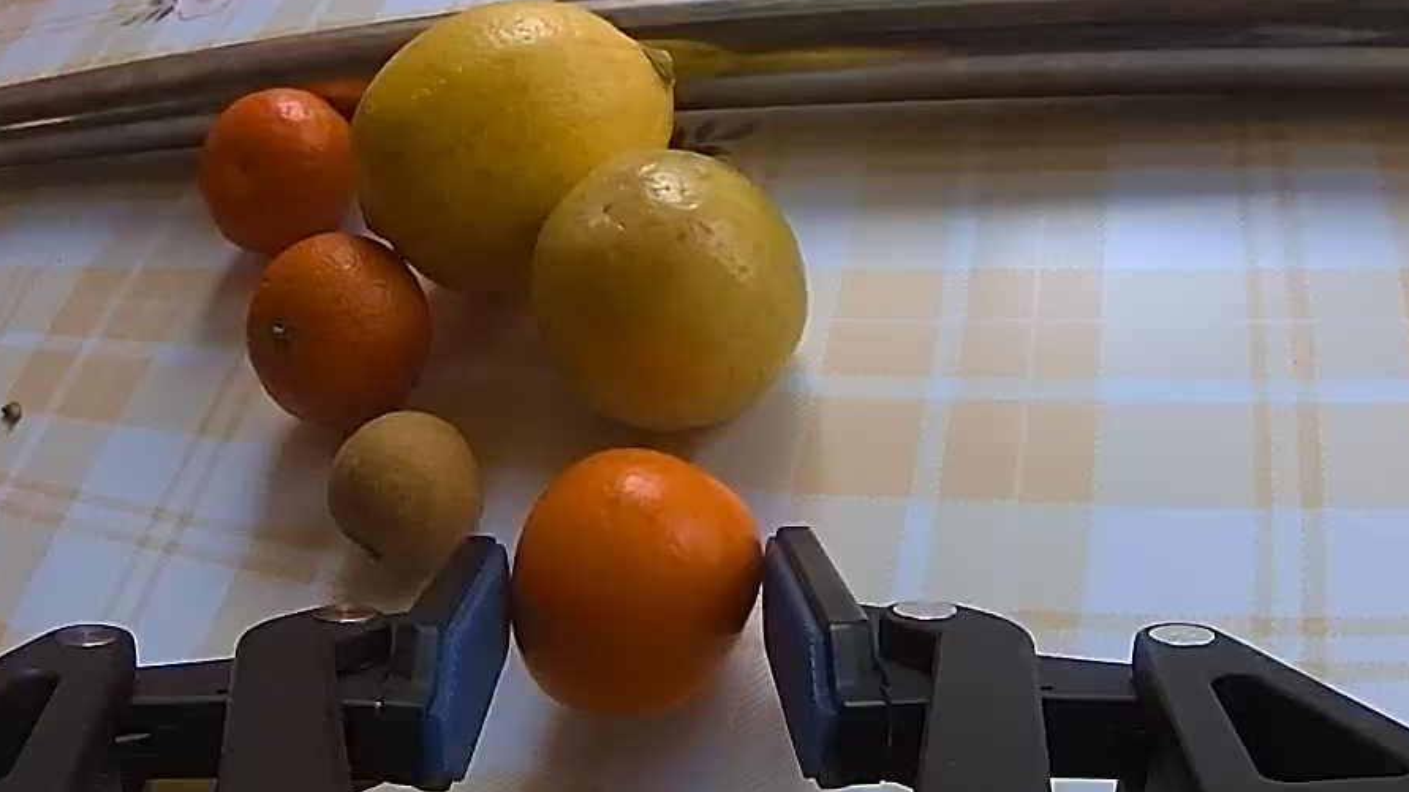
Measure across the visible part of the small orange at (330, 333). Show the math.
Real span ≈ 3.6 cm
Opposite edges: (257, 373), (421, 285)
Span in pixels = √((421 − 257)² + (373 − 285)²) = 186 px
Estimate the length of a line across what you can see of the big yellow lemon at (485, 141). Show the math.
Real span ≈ 5.9 cm
Opposite edges: (387, 239), (607, 22)
Span in pixels = √((607 − 387)² + (239 − 22)²) = 309 px
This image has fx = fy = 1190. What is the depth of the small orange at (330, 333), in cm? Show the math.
Distance from the camera = focal length × real span ÷ span in pixels = 1190 × 3.6 ÷ 186 = 23.0 cm
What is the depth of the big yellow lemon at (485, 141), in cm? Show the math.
Distance from the camera = focal length × real span ÷ span in pixels = 1190 × 5.9 ÷ 309 = 22.7 cm
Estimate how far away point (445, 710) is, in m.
0.096
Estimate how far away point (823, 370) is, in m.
0.207
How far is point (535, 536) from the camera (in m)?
0.138
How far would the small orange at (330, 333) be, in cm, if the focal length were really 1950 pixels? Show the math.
Distance from the camera = focal length × real span ÷ span in pixels = 1950 × 3.6 ÷ 186 = 37.7 cm
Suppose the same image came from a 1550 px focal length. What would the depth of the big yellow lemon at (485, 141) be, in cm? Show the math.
Distance from the camera = focal length × real span ÷ span in pixels = 1550 × 5.9 ÷ 309 = 29.6 cm
